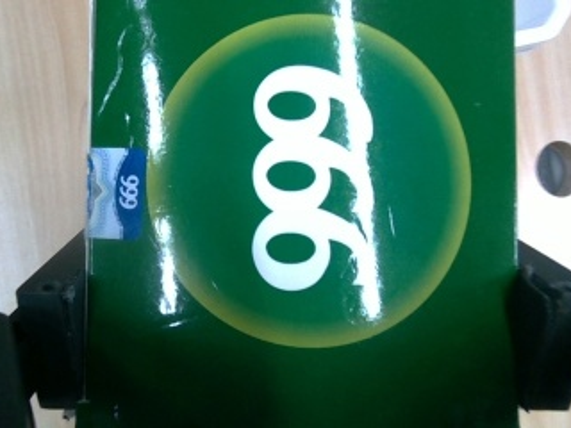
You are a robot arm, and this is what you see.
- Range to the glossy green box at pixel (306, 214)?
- Around 2.9 inches.
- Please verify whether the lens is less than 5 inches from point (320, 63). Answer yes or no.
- Yes.
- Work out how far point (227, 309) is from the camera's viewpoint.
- Around 2.8 inches.
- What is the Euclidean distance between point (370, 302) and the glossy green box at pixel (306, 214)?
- Around 0.8 inches.
